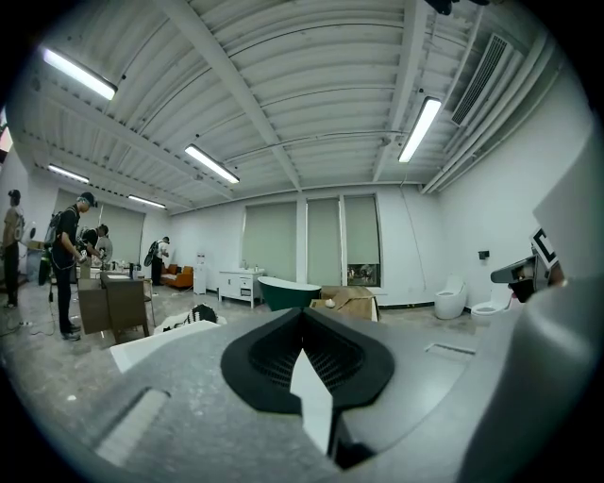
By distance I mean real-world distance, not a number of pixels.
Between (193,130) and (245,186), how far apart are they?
193.9 cm

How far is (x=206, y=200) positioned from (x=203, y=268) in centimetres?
214.3

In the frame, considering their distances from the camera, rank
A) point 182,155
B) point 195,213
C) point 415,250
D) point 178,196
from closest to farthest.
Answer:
point 182,155 → point 415,250 → point 178,196 → point 195,213

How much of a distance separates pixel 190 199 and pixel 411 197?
634.9cm

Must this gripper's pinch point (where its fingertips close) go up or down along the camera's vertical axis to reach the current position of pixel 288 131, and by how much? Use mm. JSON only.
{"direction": "up", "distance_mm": 1659}

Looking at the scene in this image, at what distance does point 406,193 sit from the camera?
2836 mm

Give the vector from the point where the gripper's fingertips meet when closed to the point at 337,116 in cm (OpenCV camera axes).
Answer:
(48.1, -170.0, 144.6)

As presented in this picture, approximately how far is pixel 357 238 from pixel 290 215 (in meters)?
1.714

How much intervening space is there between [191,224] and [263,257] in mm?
3150

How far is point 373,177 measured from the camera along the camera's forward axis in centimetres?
274.4

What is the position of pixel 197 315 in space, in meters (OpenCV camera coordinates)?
(-1.008, 0.760, 1.108)

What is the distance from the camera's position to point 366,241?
10.024 ft

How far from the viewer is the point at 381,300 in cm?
263.6

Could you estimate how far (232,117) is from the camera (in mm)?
1469

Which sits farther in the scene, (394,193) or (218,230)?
(218,230)

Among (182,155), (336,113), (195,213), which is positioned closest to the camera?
(336,113)

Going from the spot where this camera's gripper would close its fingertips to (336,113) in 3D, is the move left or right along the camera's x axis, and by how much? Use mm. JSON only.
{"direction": "right", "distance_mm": 460}

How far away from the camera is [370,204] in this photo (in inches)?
124.52

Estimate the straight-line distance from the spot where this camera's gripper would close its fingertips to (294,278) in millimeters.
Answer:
3290

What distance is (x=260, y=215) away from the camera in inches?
148.49

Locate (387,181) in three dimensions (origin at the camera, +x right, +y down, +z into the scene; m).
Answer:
(1.892, -1.238, 2.741)

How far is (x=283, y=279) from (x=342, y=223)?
6.290 ft

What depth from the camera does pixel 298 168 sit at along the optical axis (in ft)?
9.262

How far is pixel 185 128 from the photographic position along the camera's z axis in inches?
57.12

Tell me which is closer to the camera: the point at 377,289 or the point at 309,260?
the point at 377,289

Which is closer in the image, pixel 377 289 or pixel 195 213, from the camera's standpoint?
pixel 377 289

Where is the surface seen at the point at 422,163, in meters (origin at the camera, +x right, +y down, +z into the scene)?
(2.474, -1.520, 2.197)
